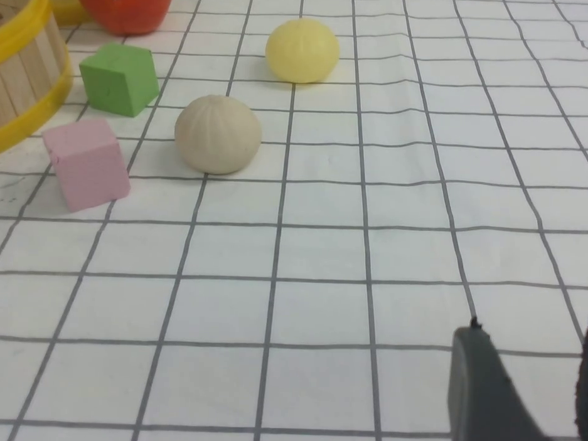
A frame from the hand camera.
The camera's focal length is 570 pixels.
[request] Could you estimate how far the pale yellow bun seen at column 301, row 50 is from the camera? A rough figure will do.
[reply] roughly 410 millimetres
[request] In this picture, how far from the camera is point column 417, row 50? A rough figure will do.
[reply] roughly 474 millimetres
[request] please estimate depth for point column 418, row 399
A rough figure will do.
[reply] roughly 237 millimetres
